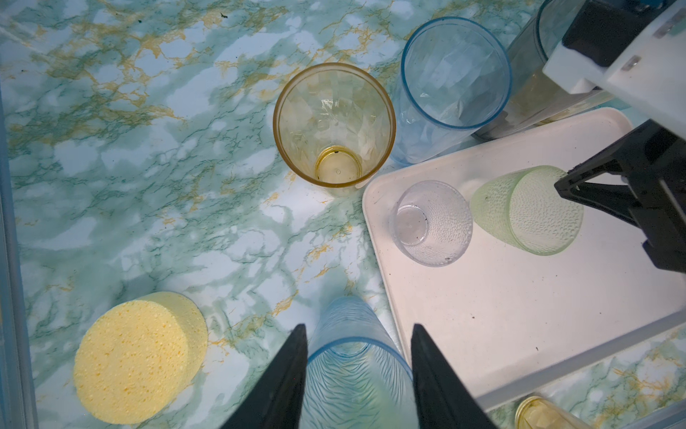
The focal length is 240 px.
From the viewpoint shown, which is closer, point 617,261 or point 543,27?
point 543,27

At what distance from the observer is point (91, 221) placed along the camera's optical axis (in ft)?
0.90

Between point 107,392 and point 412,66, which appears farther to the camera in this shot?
point 107,392

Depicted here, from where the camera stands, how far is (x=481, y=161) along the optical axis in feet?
1.02

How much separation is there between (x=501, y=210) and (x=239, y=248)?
0.916 feet

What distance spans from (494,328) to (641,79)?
25.9 centimetres

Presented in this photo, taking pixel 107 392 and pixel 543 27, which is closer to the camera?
pixel 543 27

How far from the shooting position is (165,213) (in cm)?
28.0

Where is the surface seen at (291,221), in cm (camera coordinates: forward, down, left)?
(28.9, 2.5, 8.0)

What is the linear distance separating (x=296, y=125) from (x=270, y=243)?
151mm

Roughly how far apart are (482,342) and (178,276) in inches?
14.15

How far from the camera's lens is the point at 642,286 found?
305 millimetres

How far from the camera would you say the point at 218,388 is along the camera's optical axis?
0.857ft

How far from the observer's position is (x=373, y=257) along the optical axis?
29.1 cm

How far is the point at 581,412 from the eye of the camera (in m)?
0.28

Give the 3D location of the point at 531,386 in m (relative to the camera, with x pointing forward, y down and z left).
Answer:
(0.274, 0.200, -0.197)

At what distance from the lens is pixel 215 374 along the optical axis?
0.861 feet
